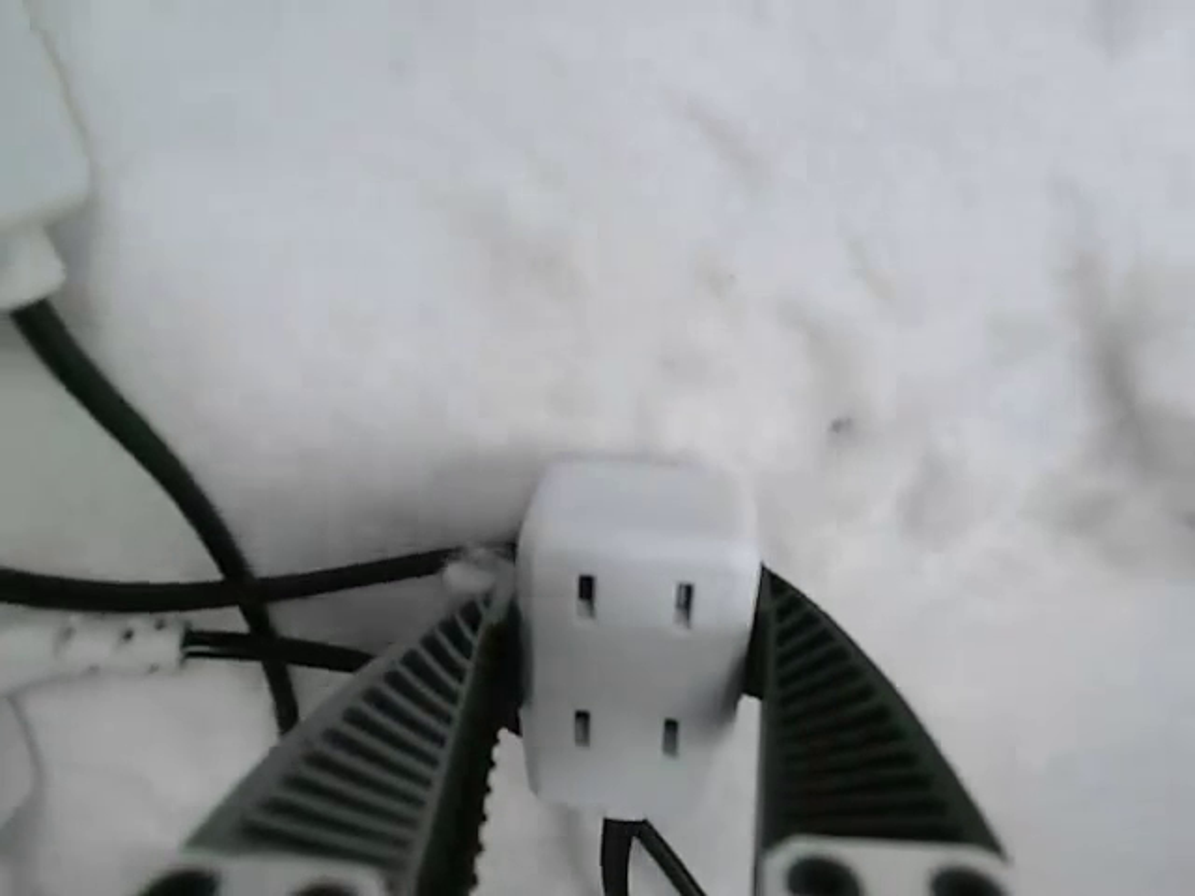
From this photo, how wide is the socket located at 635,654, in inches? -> About 1.2 in, judging by the image.
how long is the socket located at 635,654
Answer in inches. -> Maybe 2.1 in.
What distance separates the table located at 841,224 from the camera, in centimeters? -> The depth is 11.9 cm.
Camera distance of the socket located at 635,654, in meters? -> The camera is 0.117 m from the socket located at 635,654.
